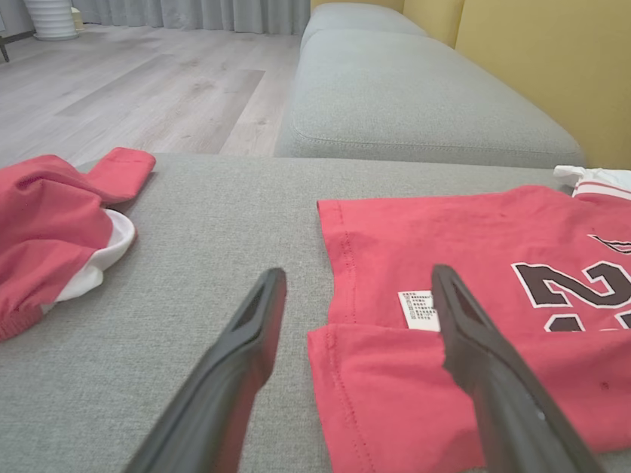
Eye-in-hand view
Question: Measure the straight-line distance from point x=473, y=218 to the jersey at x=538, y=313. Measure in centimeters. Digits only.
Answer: 10.4

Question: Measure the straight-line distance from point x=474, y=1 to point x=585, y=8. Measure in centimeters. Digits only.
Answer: 68.5

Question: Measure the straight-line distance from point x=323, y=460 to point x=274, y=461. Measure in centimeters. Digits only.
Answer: 2.3

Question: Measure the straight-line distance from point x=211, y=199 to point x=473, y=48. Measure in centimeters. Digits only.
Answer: 126.7

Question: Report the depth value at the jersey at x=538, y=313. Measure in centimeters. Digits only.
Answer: 22.6

